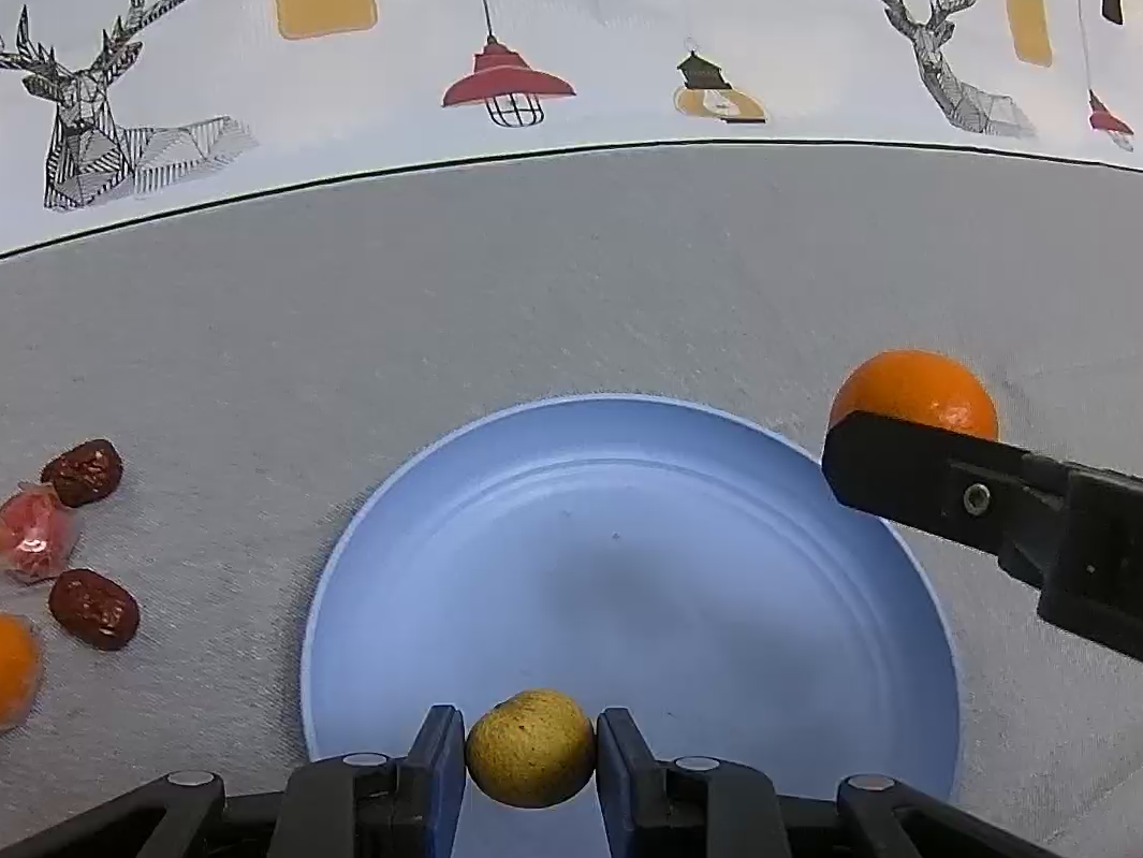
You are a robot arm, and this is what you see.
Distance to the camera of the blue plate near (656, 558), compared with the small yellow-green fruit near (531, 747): farther.
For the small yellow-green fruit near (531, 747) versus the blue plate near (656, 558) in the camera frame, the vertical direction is down.
